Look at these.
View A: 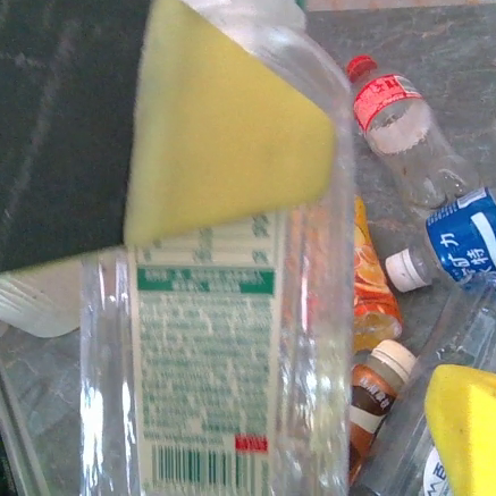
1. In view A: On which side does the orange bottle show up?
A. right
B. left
A
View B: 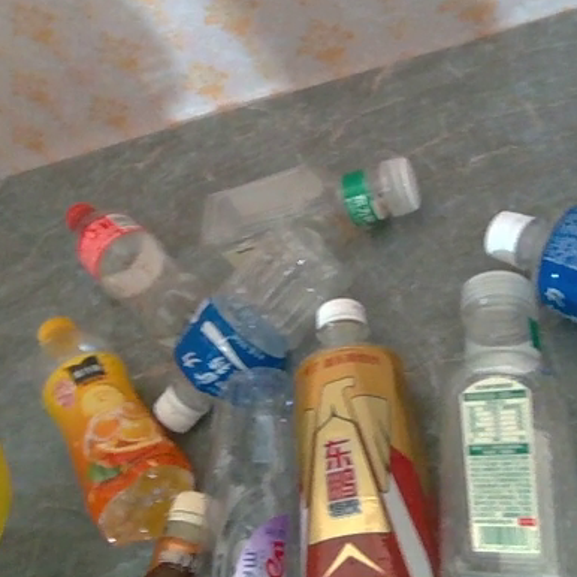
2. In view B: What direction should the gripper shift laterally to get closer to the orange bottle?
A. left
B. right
A
